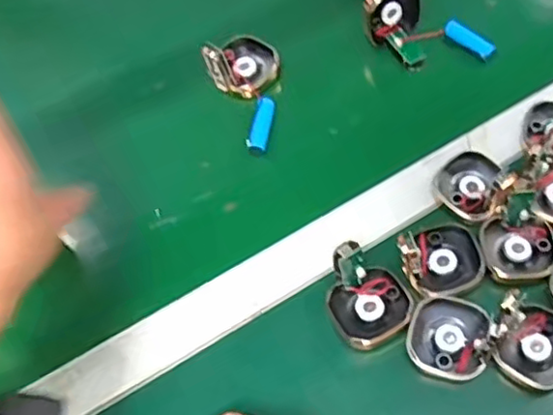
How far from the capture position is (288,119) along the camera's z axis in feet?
3.360

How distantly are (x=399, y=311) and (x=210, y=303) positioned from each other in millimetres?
136

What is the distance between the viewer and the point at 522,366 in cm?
37.7

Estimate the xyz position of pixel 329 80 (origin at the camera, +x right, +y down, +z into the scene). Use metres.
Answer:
(0.086, -0.190, 0.965)

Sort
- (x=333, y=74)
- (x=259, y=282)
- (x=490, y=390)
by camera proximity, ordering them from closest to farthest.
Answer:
(x=490, y=390)
(x=259, y=282)
(x=333, y=74)

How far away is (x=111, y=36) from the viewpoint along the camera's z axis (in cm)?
100.2

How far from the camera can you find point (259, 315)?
42.3 centimetres

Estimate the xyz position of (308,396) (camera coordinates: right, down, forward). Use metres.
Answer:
(0.022, 0.124, 0.401)

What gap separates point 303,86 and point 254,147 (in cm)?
50.6

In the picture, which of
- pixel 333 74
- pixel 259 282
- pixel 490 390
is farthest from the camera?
pixel 333 74

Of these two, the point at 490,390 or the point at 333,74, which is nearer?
the point at 490,390

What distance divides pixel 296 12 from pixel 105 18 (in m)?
0.272

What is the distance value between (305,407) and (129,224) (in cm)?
21.9

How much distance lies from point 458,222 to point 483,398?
13.0cm

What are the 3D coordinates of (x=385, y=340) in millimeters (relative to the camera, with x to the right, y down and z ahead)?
(74, 90, 405)

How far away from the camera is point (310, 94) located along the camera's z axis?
990 mm

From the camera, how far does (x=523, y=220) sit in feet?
1.363

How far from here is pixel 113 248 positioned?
0.519m

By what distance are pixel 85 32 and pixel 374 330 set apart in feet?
2.442

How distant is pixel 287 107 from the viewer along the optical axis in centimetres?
101.7

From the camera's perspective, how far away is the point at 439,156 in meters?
0.476

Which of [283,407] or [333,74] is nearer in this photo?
[283,407]
